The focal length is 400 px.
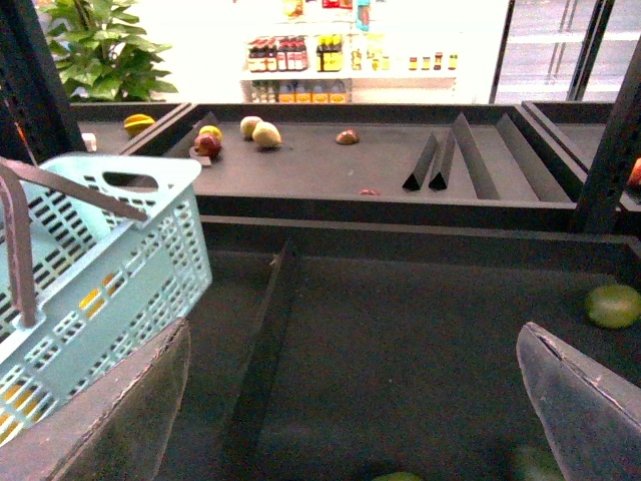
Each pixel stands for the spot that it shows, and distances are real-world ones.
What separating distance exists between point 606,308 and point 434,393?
12.21 inches

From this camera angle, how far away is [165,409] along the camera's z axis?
85 millimetres

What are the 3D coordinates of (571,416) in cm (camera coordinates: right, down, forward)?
(5.1, 3.5, 8.1)

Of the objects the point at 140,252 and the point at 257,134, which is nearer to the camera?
the point at 140,252

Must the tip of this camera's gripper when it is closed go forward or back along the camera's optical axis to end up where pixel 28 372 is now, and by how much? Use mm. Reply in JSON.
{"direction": "forward", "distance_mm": 223}

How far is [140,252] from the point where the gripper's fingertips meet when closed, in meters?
0.399

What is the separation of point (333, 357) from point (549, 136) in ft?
2.873

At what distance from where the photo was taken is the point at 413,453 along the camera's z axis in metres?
0.497

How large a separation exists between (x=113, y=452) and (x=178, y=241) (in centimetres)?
48.7

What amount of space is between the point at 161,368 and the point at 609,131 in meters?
0.788

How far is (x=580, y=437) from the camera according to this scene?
79 millimetres

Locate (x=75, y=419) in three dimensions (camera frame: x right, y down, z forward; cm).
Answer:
(-4.0, 2.9, 6.5)

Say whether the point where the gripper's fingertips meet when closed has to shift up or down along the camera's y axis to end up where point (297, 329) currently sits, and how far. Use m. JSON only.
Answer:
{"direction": "down", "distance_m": 0.117}

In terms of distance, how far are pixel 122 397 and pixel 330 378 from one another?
0.554 meters

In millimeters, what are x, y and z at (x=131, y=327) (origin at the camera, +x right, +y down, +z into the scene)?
(-210, 91, 440)

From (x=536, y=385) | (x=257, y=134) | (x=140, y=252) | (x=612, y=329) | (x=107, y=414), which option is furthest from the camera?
(x=257, y=134)

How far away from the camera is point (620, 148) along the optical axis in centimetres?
64.7

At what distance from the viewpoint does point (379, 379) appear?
1.941 feet

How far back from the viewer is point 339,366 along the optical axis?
0.613m

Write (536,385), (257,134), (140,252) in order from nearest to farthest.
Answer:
(536,385), (140,252), (257,134)

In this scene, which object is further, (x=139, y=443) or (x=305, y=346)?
(x=305, y=346)

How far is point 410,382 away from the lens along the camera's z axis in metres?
0.585

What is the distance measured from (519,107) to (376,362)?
1113mm

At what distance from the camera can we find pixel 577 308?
677 mm

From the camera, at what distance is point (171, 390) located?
8.7 centimetres

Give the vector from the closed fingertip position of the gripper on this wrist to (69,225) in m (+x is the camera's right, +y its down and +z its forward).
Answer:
(-0.392, -0.052, 0.504)

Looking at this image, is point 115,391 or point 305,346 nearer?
point 115,391
